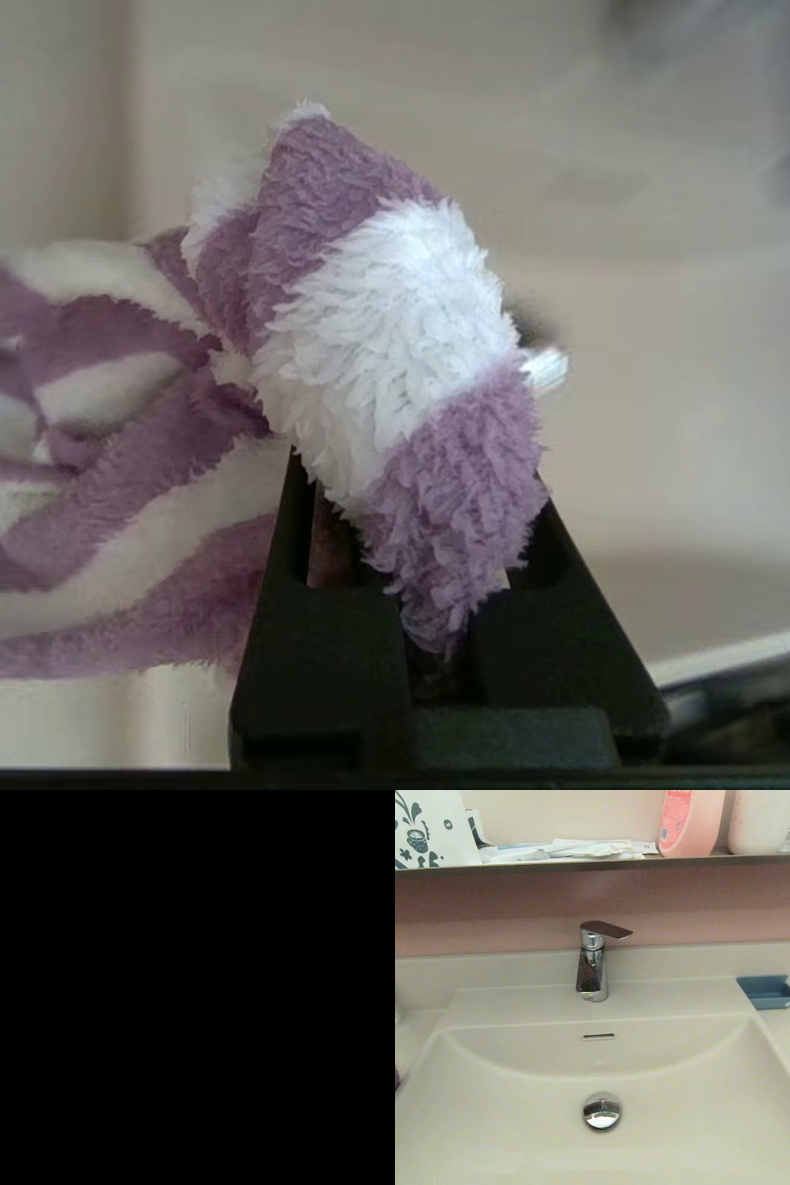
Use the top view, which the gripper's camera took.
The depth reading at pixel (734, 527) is 0.65 metres.
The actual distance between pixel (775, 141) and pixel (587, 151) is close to 0.18 metres.
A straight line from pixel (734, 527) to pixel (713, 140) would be 0.33 metres long.
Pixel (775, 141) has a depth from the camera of 0.55 metres.
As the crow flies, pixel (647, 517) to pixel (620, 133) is 0.31 metres.
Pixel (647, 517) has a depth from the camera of 0.60 metres.
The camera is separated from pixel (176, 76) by 0.32 metres.
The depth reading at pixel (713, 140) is 0.51 metres.
